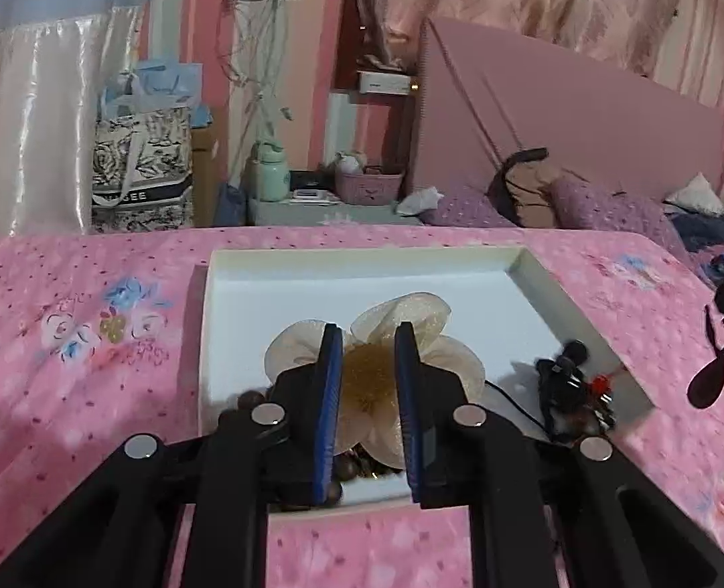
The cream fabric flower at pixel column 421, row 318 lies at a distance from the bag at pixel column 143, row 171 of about 28.1 inches.
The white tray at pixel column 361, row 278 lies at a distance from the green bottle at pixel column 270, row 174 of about 32.1 inches.
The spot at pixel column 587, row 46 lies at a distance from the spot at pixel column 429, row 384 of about 63.8 inches.
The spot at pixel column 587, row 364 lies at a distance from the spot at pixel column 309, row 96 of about 40.3 inches.
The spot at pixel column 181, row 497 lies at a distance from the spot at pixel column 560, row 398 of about 11.4 inches.
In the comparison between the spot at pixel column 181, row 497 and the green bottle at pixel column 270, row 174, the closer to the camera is the spot at pixel column 181, row 497.
